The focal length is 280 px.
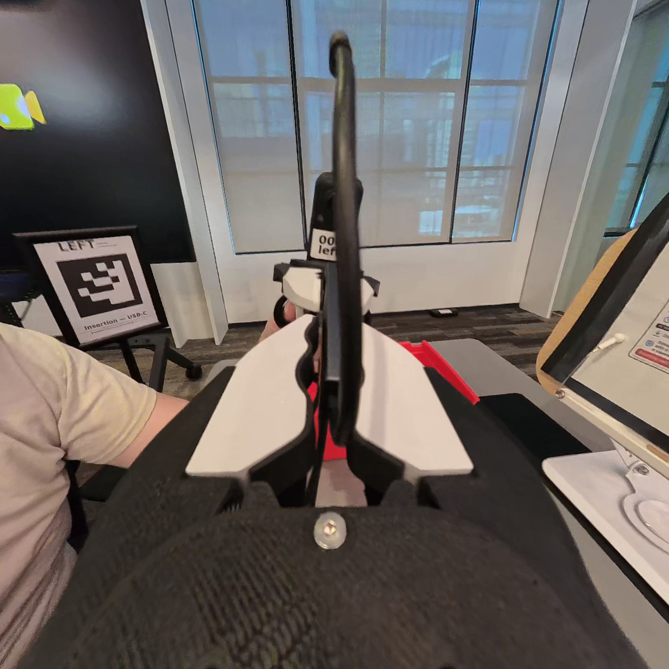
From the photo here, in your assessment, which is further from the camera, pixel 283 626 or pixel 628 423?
pixel 628 423

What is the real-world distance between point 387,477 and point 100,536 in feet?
0.194

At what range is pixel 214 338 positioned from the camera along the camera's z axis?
279.2cm

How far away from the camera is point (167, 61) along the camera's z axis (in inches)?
79.80

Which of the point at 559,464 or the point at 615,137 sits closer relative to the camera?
the point at 559,464

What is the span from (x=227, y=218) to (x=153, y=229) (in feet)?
4.910

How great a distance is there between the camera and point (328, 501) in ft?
1.270

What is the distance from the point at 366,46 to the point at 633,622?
337.2 cm

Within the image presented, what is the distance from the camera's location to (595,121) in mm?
2342

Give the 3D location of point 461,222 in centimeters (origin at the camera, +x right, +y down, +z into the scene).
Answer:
(133.7, -118.6, 296.3)

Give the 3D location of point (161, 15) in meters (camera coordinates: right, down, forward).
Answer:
(-1.214, -2.241, 1.974)

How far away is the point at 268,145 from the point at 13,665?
3.008 m

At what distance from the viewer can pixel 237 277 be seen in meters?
2.835

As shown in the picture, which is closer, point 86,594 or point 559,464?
point 86,594

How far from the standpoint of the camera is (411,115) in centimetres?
255.9

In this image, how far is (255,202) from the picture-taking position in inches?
104.26

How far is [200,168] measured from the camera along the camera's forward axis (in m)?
2.455
